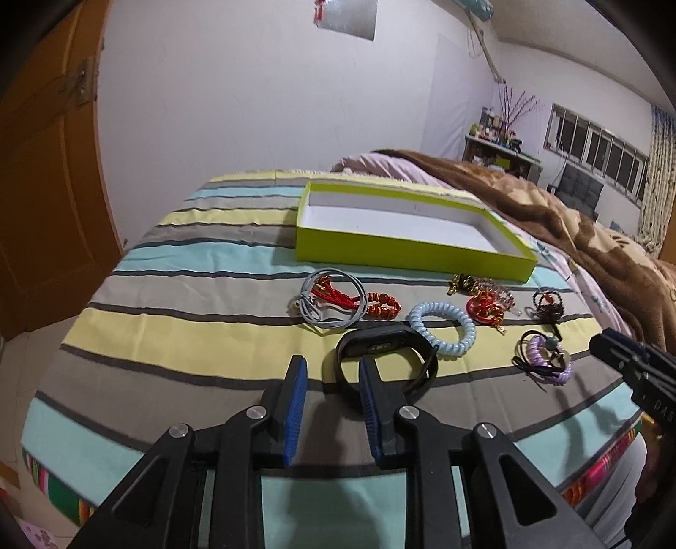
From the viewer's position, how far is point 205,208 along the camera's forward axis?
321mm

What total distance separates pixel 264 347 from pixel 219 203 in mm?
274

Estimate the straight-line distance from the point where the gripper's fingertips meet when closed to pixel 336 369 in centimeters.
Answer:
2.0

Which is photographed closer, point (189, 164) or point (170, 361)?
point (170, 361)

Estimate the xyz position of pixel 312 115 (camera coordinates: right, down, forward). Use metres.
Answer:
(-0.124, -0.965, 1.146)

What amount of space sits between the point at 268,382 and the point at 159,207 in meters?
1.274

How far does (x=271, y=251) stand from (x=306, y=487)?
0.206 metres

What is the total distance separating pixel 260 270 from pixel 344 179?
328 mm

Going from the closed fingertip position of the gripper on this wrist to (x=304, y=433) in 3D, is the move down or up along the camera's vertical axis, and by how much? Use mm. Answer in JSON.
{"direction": "down", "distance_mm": 36}

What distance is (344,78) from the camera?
1.078 m

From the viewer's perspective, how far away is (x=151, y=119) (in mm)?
721

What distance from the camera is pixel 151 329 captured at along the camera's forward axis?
15.5 cm

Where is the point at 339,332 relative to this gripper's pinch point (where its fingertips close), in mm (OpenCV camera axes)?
(3, -9, 46)

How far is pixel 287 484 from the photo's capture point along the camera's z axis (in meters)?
0.096

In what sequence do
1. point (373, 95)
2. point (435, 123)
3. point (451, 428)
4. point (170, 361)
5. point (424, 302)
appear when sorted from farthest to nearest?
point (435, 123)
point (373, 95)
point (424, 302)
point (170, 361)
point (451, 428)

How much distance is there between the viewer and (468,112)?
1.742 m

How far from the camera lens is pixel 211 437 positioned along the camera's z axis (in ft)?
0.221

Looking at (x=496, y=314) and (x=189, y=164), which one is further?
(x=189, y=164)

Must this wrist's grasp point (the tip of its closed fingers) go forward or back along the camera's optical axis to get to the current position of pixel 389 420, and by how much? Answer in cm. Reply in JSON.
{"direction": "back", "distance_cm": 5.6}

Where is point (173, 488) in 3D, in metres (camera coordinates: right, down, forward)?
(-0.040, 0.048, 0.041)

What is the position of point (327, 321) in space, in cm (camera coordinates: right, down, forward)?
(-0.5, 1.9, 18.4)

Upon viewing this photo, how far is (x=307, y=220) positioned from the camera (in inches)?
12.00

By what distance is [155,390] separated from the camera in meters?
0.121

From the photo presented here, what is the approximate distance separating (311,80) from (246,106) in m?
0.377

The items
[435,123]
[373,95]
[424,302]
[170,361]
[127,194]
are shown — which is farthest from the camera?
[435,123]

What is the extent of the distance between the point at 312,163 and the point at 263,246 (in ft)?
4.242

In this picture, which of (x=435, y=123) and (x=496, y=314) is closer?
(x=496, y=314)
